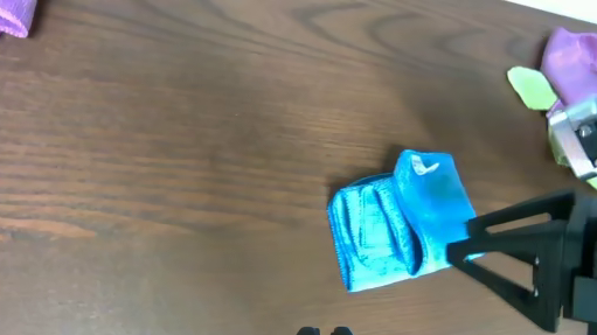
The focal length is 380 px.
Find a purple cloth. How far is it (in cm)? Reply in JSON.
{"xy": [577, 75], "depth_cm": 54.0}
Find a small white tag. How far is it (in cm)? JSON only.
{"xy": [418, 167], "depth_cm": 39.5}
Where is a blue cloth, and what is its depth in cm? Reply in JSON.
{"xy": [401, 214], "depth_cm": 38.1}
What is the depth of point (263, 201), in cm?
37.0
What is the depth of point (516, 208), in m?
0.271
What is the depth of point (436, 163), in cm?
40.9
